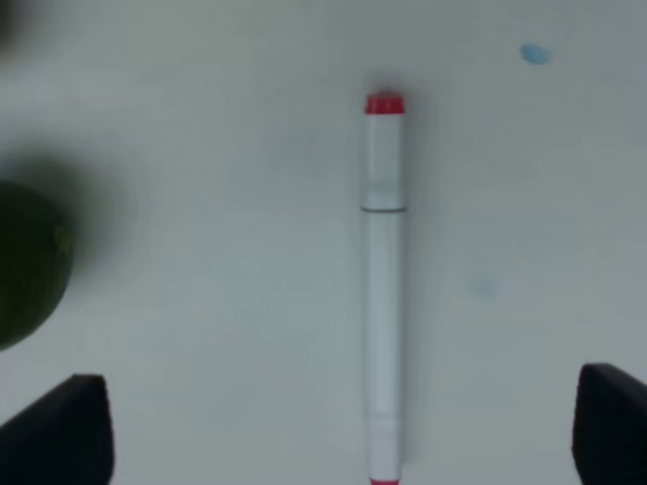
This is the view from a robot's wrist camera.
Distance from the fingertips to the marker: 0.098 m.
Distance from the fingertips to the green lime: 0.119 m.
